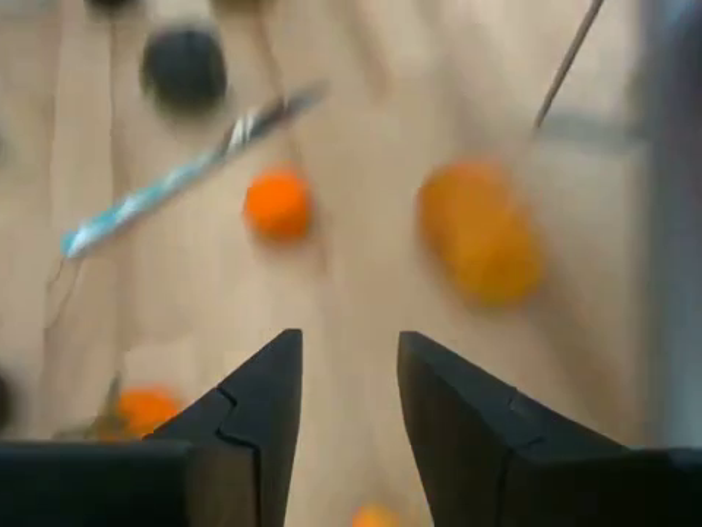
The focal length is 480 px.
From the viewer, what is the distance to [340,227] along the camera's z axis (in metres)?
0.320

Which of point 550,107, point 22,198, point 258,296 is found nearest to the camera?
point 258,296

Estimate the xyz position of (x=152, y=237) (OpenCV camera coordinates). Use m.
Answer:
(-0.135, -0.017, 0.313)

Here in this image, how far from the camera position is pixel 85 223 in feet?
1.039

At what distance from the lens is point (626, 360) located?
0.281m

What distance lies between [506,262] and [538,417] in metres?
0.202

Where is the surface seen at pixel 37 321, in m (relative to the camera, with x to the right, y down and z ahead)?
(-0.199, 0.037, 0.284)

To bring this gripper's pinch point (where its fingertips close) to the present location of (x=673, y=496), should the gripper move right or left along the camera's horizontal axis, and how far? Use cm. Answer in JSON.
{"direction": "right", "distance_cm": 2.2}

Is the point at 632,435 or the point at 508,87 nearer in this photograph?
the point at 632,435

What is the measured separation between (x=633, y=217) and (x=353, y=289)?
193 millimetres

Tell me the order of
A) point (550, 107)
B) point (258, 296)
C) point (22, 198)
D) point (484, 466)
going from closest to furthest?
point (484, 466) → point (258, 296) → point (22, 198) → point (550, 107)

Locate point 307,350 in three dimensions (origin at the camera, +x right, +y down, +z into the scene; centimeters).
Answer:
(-2.6, 5.1, 27.9)

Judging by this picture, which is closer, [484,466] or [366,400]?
[484,466]

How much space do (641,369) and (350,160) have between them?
22.2cm

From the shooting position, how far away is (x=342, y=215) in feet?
1.061

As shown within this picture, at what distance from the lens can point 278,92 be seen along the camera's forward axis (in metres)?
0.376

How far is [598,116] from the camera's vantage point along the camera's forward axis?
1.207 ft

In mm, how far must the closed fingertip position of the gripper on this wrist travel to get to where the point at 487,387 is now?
38

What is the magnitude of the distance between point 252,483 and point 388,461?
0.213 meters

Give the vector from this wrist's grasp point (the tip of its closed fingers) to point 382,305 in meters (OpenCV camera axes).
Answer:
(0.017, 0.006, 0.184)

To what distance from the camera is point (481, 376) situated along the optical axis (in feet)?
0.268

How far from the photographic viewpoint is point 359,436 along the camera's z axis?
258 mm

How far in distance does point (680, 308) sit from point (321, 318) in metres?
0.215

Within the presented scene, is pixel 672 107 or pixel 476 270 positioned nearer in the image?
pixel 476 270

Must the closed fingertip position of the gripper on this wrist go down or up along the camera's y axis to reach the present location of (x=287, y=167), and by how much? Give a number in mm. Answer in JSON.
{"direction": "up", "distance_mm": 89}

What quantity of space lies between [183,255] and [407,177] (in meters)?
0.163

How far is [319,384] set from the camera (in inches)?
10.64
